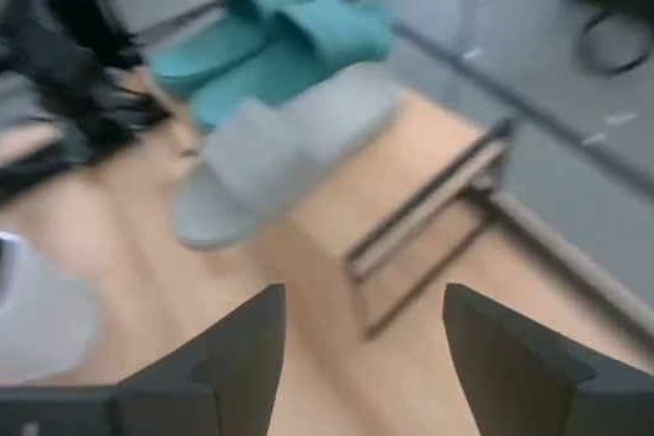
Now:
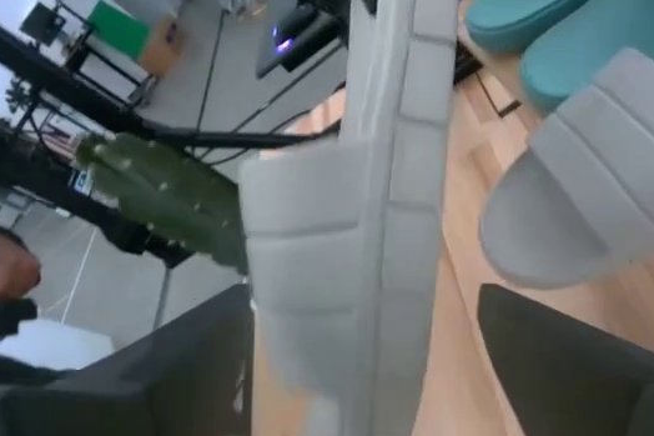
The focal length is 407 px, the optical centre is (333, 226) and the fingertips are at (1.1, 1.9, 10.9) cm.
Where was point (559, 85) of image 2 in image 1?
[217, 119]
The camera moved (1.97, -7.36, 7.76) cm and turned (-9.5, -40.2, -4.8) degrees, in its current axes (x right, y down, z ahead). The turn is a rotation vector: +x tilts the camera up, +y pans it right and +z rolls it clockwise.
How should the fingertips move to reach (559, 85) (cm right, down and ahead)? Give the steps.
Match in image 1: (217, 119)
Lens distortion: small
Corrected for the turn = (217, 119) rotated by (9.5, 40.2, 4.8) degrees = (534, 33)
Disparity in y = 33 − 85 = -52 px
Pixels from centre = 33 − 226 = -193 px
Depth = (focal length × move down − pixels from centre × move ahead) / disparity = (407 × (-7.36) − (-193) × 7.76) / (-52) = (-2995.52 − (-1497.68)) / (-52) = -1497.84 / (-52) = 28.8 cm
Right of the camera ≈ 16.2 cm
Down from the camera ≈ -10.1 cm
Offset = (right, down, depth) − fingertips = (16.2, -10.1, 28.8) − (1.1, 1.9, 10.9) = (15.1, -12.0, 17.9) cm
Would the fingertips close on that exact spot? no
